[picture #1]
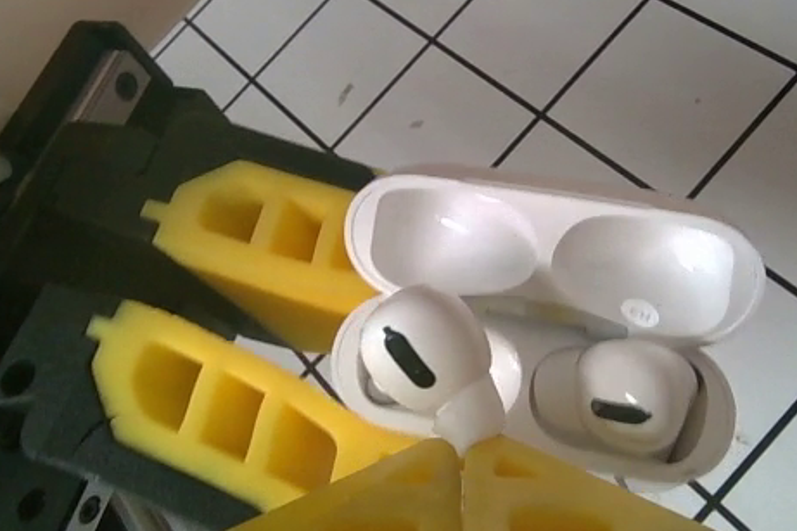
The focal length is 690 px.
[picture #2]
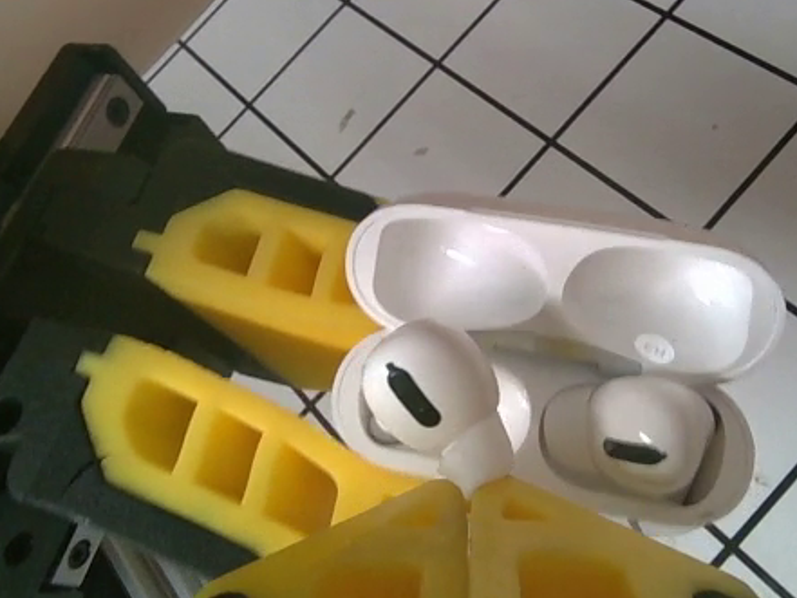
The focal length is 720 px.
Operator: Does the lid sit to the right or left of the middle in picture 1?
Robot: right
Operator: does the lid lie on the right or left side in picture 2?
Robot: right
